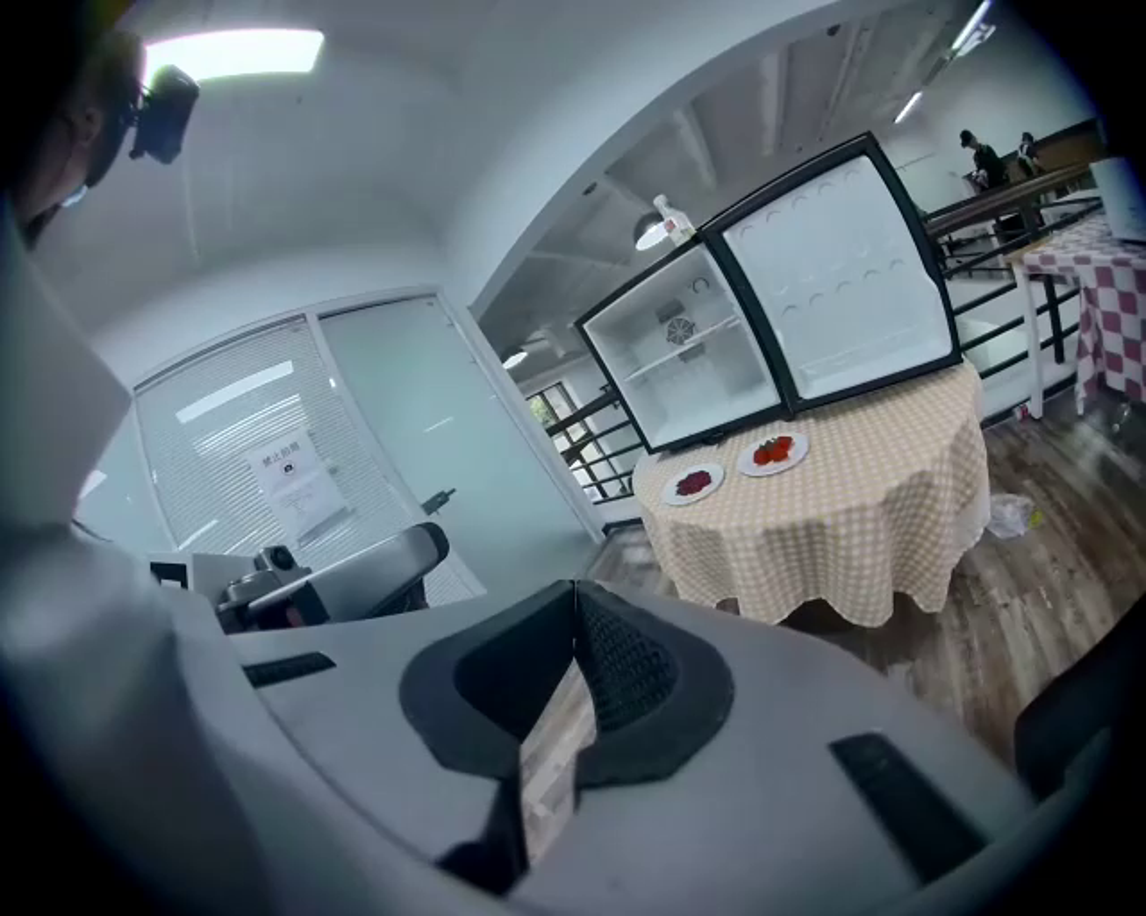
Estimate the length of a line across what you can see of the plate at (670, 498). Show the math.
Real size ≈ 15.6 cm
Edge pixels: (665, 500), (723, 467)
Size in pixels = √((723 - 665)² + (500 - 467)²) = 67 px
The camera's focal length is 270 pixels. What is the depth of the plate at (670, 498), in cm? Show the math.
Depth = focal length · real size / size in pixels = 270 · 15.6 / 67 = 62.9 cm
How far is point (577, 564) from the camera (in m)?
2.050
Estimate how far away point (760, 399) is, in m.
0.634
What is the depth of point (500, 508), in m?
1.743
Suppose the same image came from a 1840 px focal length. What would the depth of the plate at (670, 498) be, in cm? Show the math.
Depth = focal length · real size / size in pixels = 1840 · 15.6 / 67 = 428.4 cm
